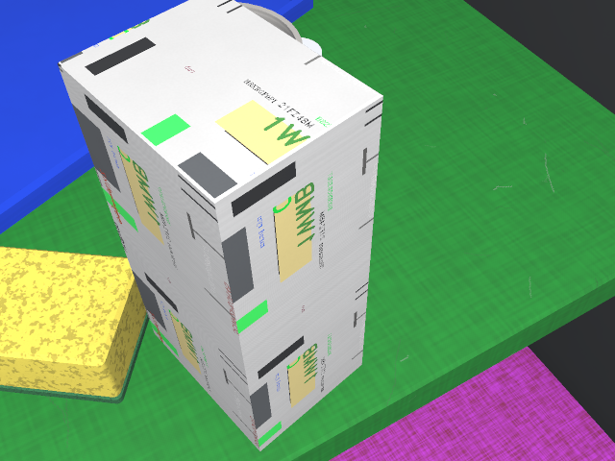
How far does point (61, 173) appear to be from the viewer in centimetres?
43.2

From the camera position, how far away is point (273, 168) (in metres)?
0.20

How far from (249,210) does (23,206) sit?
264 millimetres

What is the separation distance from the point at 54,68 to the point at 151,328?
0.25 metres

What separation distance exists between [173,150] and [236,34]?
6.0 cm

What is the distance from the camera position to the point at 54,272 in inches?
13.63

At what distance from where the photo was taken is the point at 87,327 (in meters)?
0.33

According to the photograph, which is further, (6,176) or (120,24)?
(120,24)

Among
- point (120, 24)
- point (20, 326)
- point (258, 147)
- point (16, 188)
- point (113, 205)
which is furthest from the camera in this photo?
point (120, 24)

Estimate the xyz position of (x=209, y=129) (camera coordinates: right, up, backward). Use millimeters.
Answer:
(-30, 31, -212)

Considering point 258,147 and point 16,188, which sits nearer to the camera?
point 258,147

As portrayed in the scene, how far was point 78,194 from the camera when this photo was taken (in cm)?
43.6

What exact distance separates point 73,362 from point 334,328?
120 millimetres

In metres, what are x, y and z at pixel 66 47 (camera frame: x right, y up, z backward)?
(-0.184, 0.140, -0.531)

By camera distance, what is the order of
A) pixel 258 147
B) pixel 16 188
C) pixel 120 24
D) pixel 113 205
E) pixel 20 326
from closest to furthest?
pixel 258 147 → pixel 113 205 → pixel 20 326 → pixel 16 188 → pixel 120 24

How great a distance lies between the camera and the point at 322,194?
0.23 metres

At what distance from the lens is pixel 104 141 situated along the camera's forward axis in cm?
24.4

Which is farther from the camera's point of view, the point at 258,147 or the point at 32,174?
the point at 32,174

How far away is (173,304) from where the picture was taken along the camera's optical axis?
29.9 cm

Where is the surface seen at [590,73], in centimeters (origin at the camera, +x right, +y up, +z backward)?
(29.2, 16.2, -71.8)

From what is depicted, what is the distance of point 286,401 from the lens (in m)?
0.31

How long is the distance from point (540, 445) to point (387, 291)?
674mm

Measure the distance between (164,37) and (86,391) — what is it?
7.17 inches
